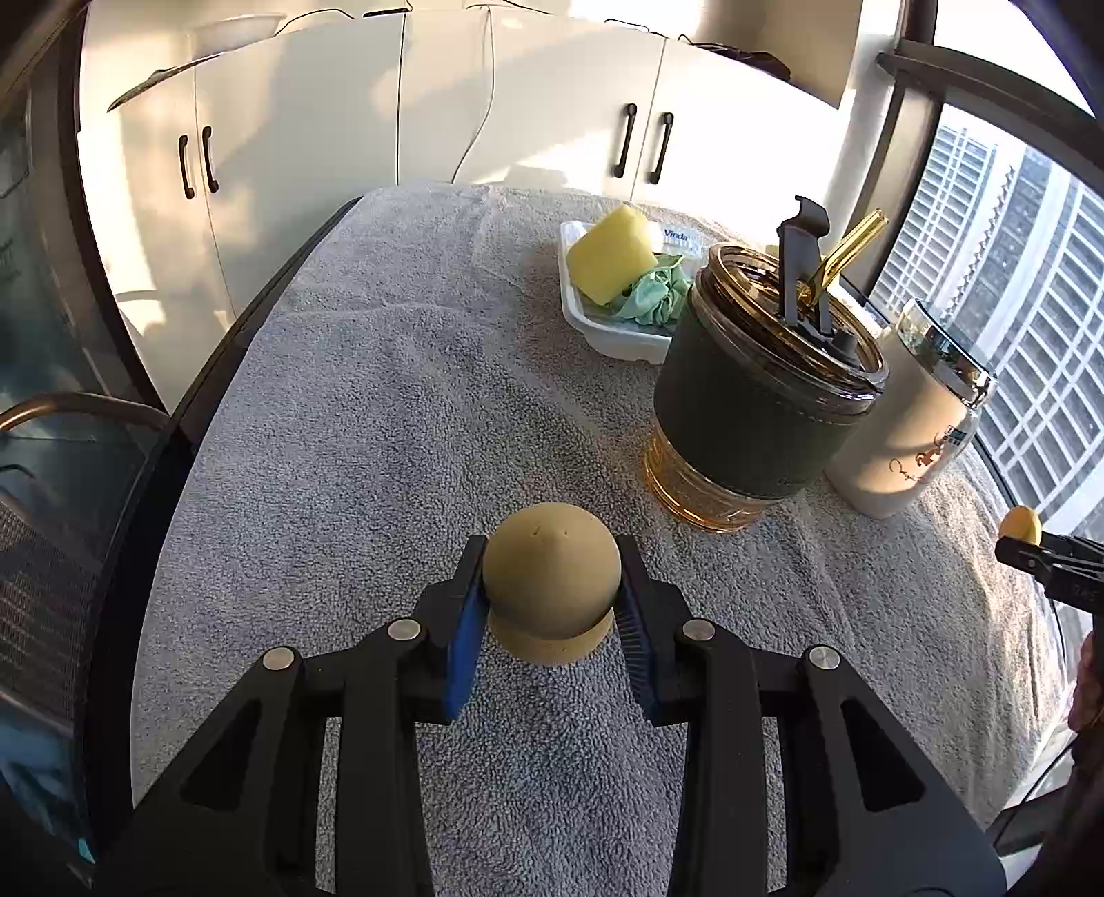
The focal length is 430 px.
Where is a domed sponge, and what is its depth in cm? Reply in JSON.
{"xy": [549, 572], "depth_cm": 9.3}
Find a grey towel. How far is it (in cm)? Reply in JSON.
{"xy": [387, 441], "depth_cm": 20.1}
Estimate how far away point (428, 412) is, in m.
0.21
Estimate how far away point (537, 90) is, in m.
0.46
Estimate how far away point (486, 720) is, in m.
0.12
